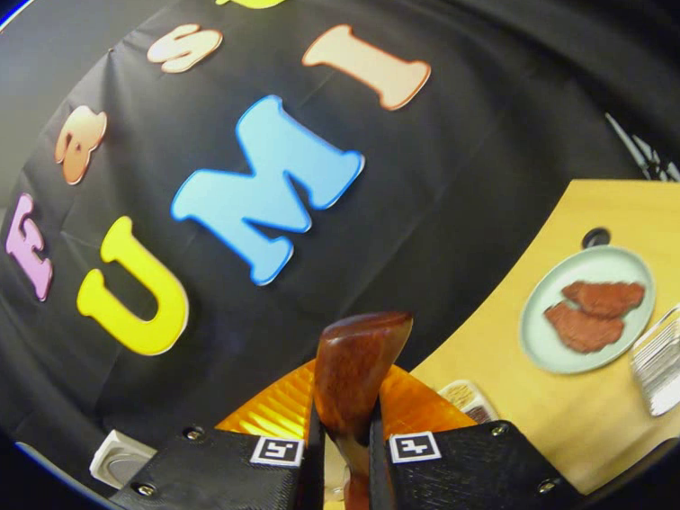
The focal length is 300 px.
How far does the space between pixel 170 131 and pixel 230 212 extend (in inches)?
10.56

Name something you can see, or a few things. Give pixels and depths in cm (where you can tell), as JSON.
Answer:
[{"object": "wooden spoon", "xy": [353, 385], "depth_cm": 8.0}, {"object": "plate", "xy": [538, 341], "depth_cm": 30.4}, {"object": "clear tray", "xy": [673, 357]}]

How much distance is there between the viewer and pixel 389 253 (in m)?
0.553

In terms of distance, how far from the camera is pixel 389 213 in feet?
1.782

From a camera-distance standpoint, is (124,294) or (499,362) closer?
(499,362)

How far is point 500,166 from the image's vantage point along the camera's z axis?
524mm

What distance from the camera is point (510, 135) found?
509mm

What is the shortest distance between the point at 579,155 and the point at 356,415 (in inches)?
29.31

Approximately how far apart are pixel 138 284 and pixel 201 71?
0.582m

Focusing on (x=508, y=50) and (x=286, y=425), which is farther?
(x=508, y=50)

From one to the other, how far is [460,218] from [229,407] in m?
0.720

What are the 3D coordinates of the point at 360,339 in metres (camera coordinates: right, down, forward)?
(0.005, 0.026, 0.075)

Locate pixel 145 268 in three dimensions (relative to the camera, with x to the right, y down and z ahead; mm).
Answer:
(-425, 40, 533)

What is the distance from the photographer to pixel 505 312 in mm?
422

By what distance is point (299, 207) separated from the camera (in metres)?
0.539

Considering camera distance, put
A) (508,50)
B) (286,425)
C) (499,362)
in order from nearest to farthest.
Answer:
(286,425) → (499,362) → (508,50)

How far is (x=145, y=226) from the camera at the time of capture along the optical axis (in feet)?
1.730

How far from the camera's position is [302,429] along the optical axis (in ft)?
0.263
